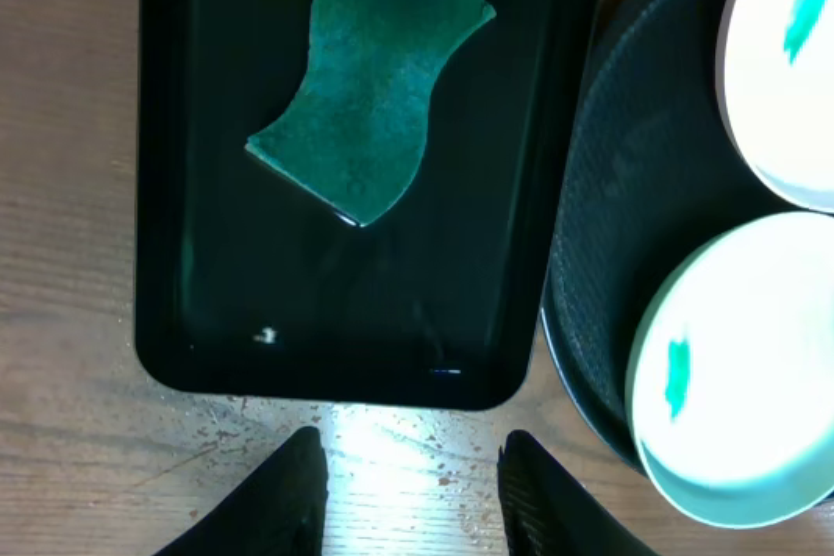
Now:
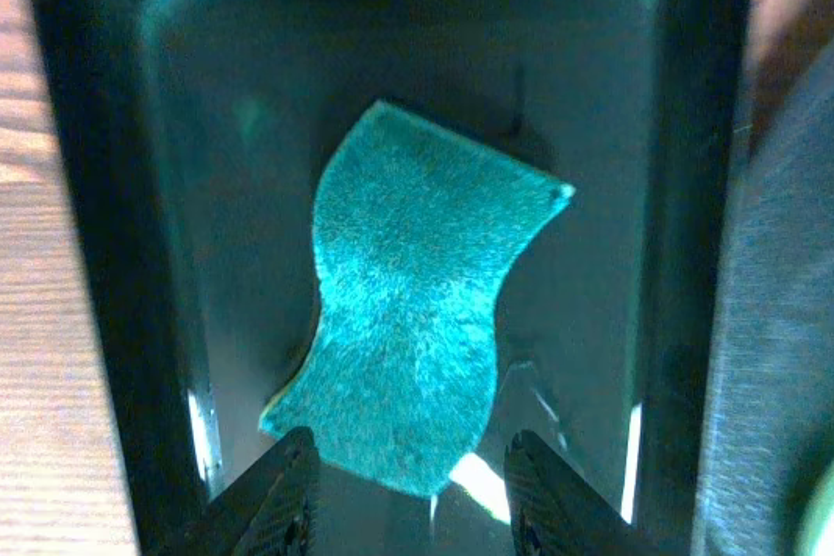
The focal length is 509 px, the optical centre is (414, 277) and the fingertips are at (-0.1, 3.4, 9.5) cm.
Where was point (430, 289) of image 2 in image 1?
[391, 57]
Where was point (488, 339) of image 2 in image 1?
[424, 112]
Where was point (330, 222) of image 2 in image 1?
out of view
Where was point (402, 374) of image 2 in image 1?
[362, 117]
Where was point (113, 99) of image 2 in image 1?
out of view
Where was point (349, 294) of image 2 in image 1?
[331, 56]
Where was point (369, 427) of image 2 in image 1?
[331, 155]
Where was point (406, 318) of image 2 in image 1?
[370, 76]
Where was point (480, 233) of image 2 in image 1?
[431, 24]
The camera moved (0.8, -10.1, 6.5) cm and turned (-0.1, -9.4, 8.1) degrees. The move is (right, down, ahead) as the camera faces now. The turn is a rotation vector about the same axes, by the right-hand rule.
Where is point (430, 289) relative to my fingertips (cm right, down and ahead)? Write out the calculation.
Same point in image 1: (391, 57)
Lens distortion: small
Corrected for the turn = (391, 57) rotated by (0.1, 9.4, -8.1) degrees = (443, 55)
Disparity in y = 55 − 289 = -234 px
Pixels from centre = 55 − 277 = -222 px
Depth = (focal length × move down − pixels from centre × move ahead) ÷ disparity = (509 × (-10.1) − (-222) × 6.5) ÷ (-234) = (-5140.9 − (-1443)) ÷ (-234) = -3697.9 ÷ (-234) = 15.8 cm
Right of the camera = (x − centre x) × depth ÷ focal length = (430 − 414) × 15.8 ÷ 509 = 0.5 cm
Down from the camera = (y − centre y) × depth ÷ focal length = (289 − 277) × 15.8 ÷ 509 = 0.4 cm
From the fingertips = (right, down, depth) − fingertips = (0.5, 0.4, 15.8) − (-0.1, 3.4, 9.5) = (0.6, -3.0, 6.3) cm
If I closed now, would that point be between the fingertips? no
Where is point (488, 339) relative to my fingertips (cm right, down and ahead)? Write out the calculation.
Same point in image 1: (424, 112)
Lens distortion: small
Corrected for the turn = (424, 112) rotated by (0.1, 9.4, -8.1) degrees = (484, 103)
Disparity in y = 103 − 339 = -236 px
Pixels from centre = 103 − 277 = -174 px
Depth = (focal length × move down − pixels from centre × move ahead) ÷ disparity = (509 × (-10.1) − (-174) × 6.5) ÷ (-236) = (-5140.9 − (-1131)) ÷ (-236) = -4009.9 ÷ (-236) = 17.0 cm
Right of the camera = (x − centre x) × depth ÷ focal length = (488 − 414) × 17.0 ÷ 509 = 2.5 cm
Down from the camera = (y − centre y) × depth ÷ focal length = (339 − 277) × 17.0 ÷ 509 = 2.1 cm
From the fingertips = (right, down, depth) − fingertips = (2.5, 2.1, 17.0) − (-0.1, 3.4, 9.5) = (2.6, -1.3, 7.5) cm
If I closed now, would that point be between the fingertips? no
